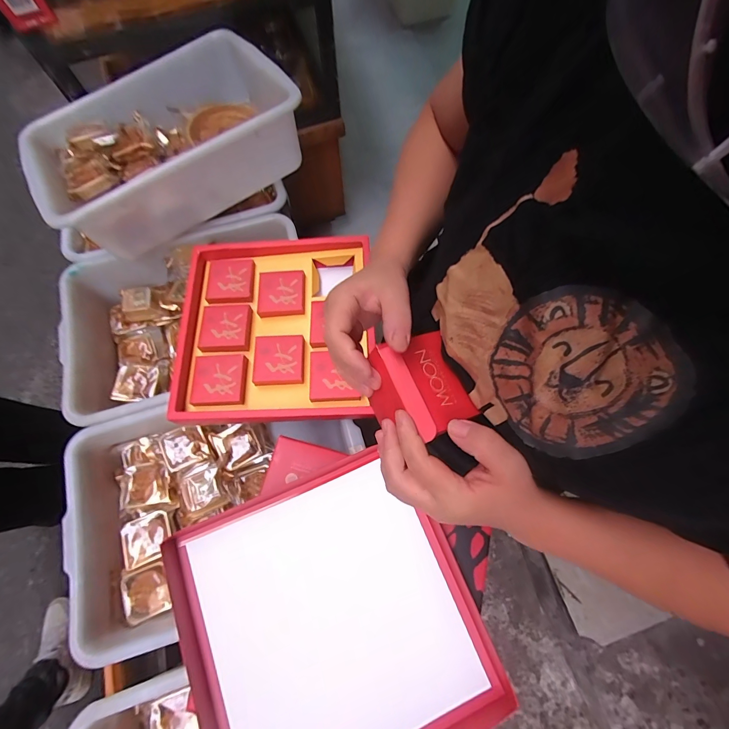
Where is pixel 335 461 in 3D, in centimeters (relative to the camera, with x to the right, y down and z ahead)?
(-4.4, 14.8, 52.6)

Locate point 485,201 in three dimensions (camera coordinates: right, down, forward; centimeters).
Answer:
(8.6, -11.6, 24.6)

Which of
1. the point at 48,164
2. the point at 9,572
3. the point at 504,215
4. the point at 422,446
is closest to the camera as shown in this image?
the point at 504,215

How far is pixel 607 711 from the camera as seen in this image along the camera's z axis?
2.792 feet

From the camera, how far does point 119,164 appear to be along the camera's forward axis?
763 millimetres

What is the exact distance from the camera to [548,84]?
0.198 m

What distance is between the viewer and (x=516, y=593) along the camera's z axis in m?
1.032

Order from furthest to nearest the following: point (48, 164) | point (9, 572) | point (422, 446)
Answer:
1. point (9, 572)
2. point (48, 164)
3. point (422, 446)

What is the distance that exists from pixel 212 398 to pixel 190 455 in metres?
0.162

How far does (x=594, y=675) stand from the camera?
86.7cm

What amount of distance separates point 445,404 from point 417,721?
44.9 cm

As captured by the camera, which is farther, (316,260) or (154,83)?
(154,83)

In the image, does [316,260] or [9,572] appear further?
[9,572]

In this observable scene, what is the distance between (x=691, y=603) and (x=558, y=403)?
7.87 inches

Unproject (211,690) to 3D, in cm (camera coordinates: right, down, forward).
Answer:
(-20.1, 42.8, 45.3)

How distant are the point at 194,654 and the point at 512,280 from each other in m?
0.602

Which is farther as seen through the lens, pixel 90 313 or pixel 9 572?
pixel 9 572

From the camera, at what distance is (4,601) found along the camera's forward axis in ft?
3.653

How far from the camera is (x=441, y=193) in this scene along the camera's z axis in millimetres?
344

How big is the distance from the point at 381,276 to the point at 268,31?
44.41 inches

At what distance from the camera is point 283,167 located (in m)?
0.759

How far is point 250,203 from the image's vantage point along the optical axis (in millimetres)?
853

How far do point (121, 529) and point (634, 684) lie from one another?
4.055 feet
